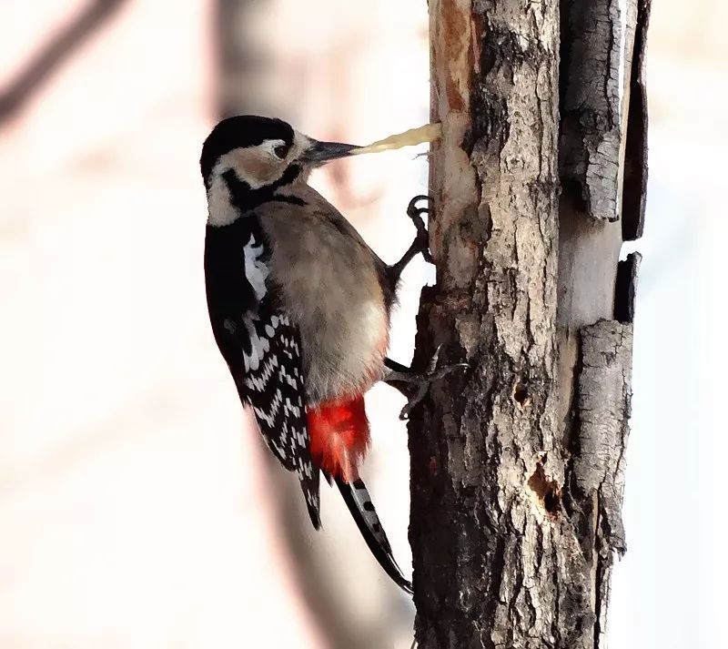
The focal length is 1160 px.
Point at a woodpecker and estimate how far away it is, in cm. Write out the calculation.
Pixel: (298, 309)
Edge pixels: (247, 116), (404, 589)
Apparent span = √((404 - 247)² + (589 - 116)²) = 498 px
Physical span ≈ 20.8 cm
Depth = focal length × physical span / apparent span = 1160 × 20.8 / 498 = 48.4 cm
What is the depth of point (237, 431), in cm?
61.8
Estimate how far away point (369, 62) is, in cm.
62.7
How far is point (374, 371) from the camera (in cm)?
48.4
